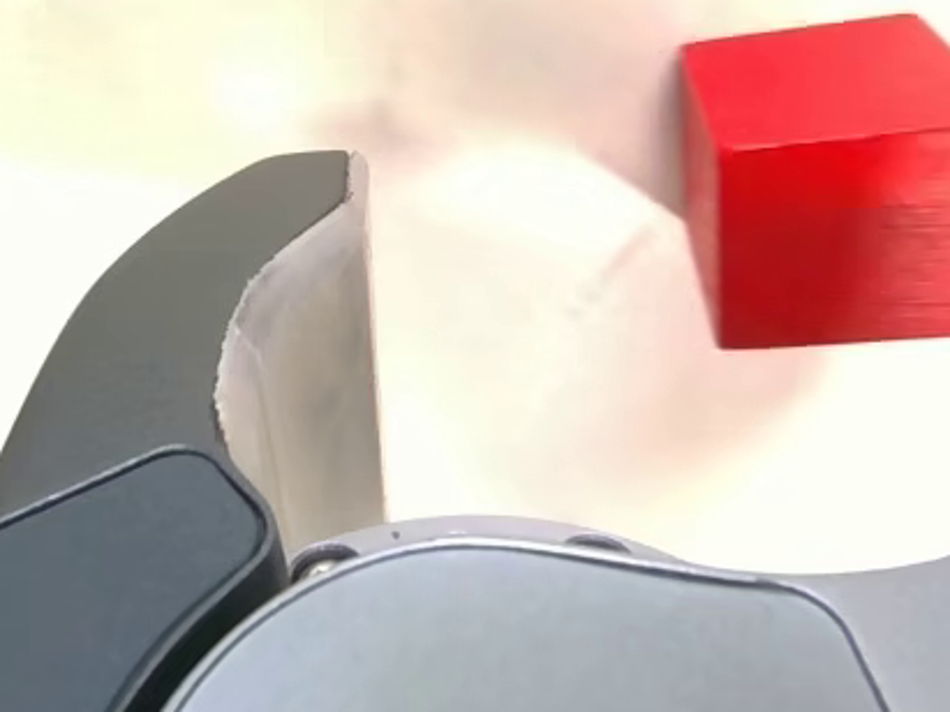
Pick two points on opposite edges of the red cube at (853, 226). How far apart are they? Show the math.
True size ~ 5.4 cm
Endpoints: (841, 23), (861, 342)
Size in pixels = sqrt((861 - 841)**2 + (342 - 23)**2) = 320 px
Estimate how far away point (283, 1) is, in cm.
17.1
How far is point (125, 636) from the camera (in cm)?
6.2
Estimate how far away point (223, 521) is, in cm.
6.8
